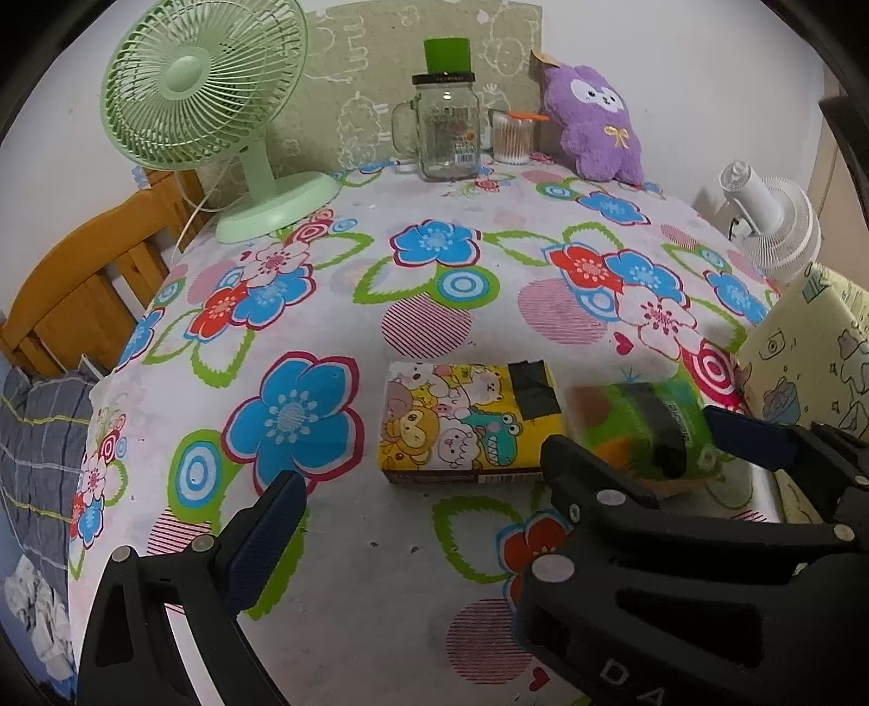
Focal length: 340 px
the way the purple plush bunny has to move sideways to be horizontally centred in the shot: left.
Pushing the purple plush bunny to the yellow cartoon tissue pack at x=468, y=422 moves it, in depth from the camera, closer
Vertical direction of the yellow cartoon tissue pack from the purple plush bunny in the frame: down
